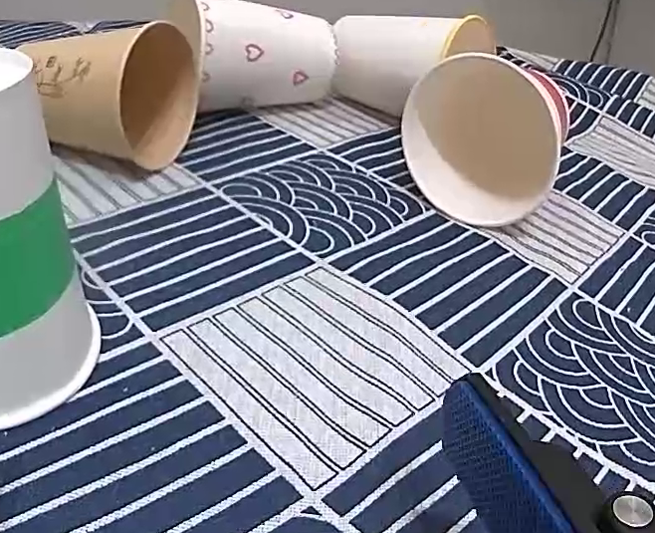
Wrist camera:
tan cup pixel: (x=111, y=104)
